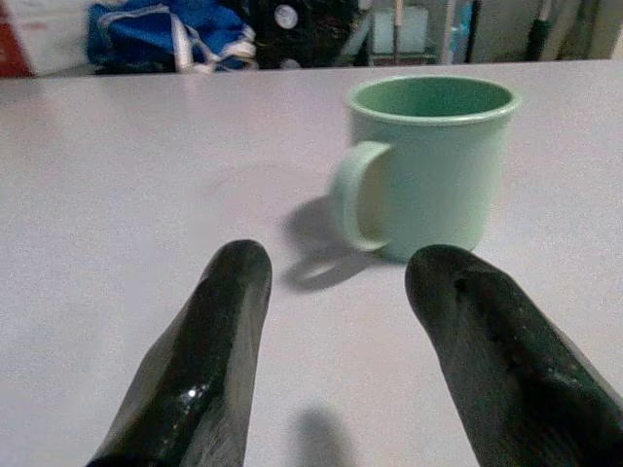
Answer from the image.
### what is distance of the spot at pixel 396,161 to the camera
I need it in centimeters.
around 18.6 centimeters

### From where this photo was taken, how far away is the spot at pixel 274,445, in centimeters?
around 13.8 centimeters

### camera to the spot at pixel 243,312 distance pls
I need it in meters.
around 0.071 meters

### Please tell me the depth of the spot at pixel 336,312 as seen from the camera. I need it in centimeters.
around 18.7 centimeters

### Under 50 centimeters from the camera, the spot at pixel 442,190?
yes

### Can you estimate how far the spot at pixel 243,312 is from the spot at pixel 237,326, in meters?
around 0.005 meters

